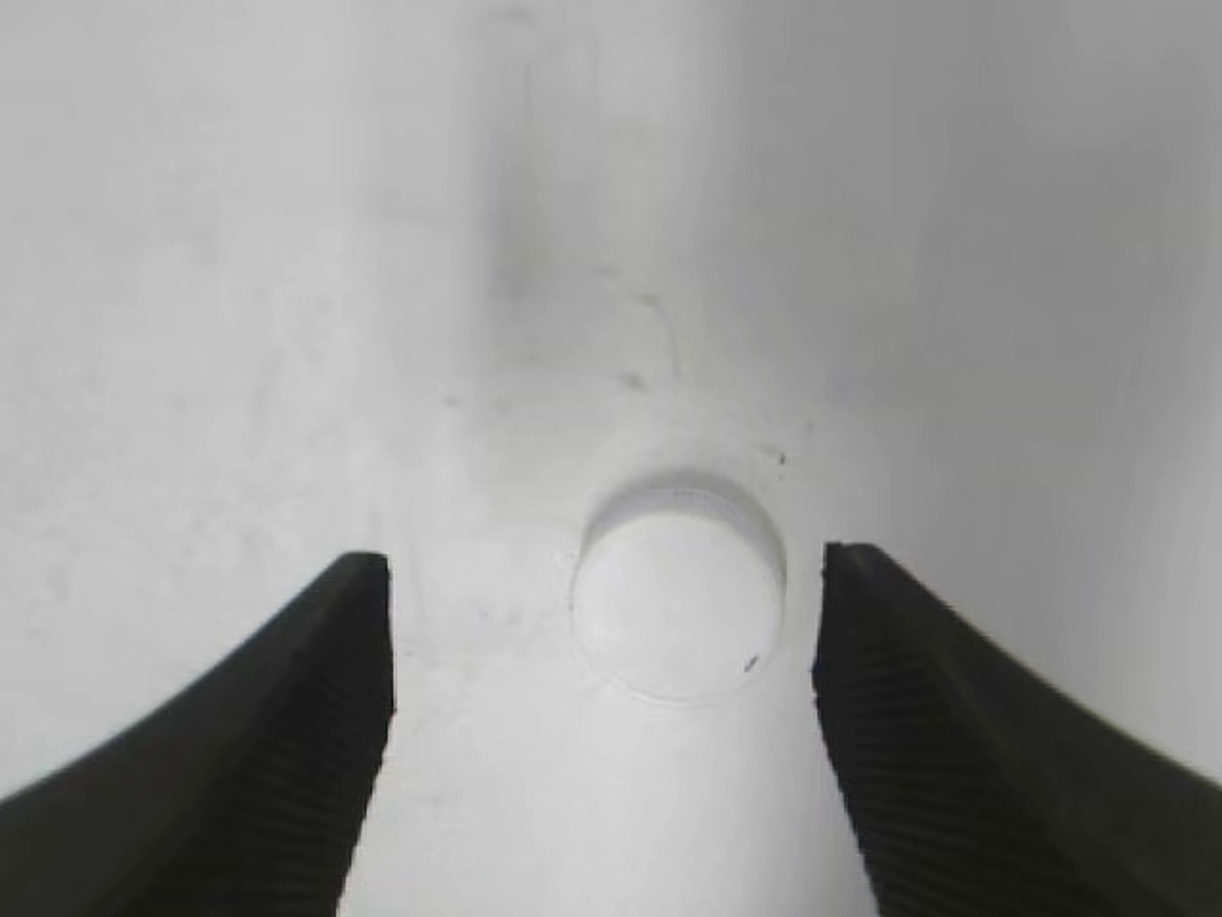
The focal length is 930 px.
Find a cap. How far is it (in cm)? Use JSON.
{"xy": [676, 587], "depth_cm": 17.9}
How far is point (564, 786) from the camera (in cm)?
20.1
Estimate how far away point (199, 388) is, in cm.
18.7
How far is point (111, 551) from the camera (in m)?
0.200
